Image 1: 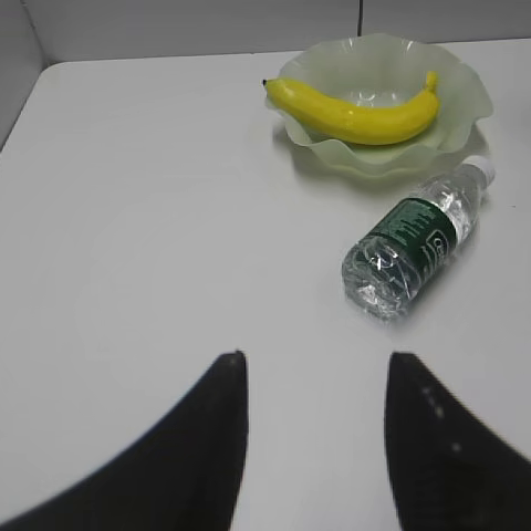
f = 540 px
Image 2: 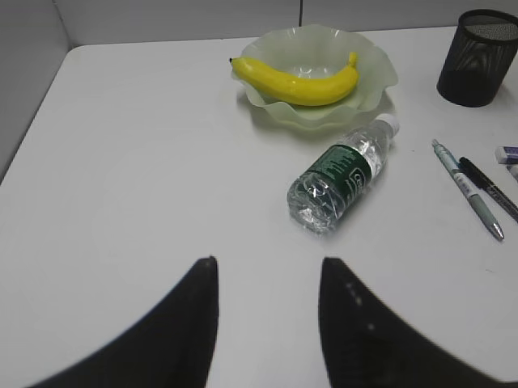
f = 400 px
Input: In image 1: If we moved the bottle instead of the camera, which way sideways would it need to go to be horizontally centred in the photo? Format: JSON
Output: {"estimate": "left"}
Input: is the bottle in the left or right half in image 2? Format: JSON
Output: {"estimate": "right"}
